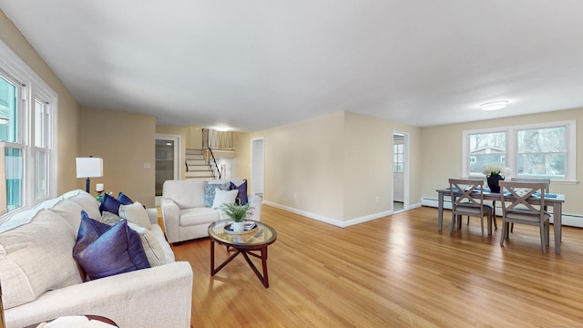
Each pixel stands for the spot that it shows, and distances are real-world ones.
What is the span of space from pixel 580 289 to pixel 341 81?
10.6 feet

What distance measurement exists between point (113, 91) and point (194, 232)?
2.41 meters

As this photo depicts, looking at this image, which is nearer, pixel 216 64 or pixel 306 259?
pixel 216 64

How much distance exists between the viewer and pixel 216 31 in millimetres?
1805

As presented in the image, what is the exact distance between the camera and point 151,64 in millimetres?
2406

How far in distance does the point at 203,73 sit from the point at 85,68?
51.7 inches

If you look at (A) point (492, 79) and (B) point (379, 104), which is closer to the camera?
(A) point (492, 79)

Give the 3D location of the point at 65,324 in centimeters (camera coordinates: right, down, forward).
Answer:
(-84, 59, 84)

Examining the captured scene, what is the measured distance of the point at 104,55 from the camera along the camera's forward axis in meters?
2.23

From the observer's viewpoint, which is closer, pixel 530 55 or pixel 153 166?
pixel 530 55

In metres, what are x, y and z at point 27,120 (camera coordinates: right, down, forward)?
(-2.44, -0.40, 2.10)

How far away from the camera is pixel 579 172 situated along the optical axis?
427cm

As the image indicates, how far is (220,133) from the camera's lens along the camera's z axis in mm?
8695

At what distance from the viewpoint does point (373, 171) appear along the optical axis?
199 inches

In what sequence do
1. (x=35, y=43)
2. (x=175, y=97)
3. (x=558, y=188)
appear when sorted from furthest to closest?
(x=558, y=188) → (x=175, y=97) → (x=35, y=43)

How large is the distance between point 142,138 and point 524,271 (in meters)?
6.55

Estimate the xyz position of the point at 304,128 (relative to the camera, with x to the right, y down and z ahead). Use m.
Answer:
(0.31, -0.85, 5.37)

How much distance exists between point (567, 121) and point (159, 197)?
936 cm

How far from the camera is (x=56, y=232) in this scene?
1231 millimetres

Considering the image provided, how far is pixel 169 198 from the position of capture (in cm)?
382

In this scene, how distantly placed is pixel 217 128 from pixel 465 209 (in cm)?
622

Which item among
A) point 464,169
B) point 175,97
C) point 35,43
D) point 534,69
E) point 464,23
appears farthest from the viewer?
point 464,169

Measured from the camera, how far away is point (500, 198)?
140 inches
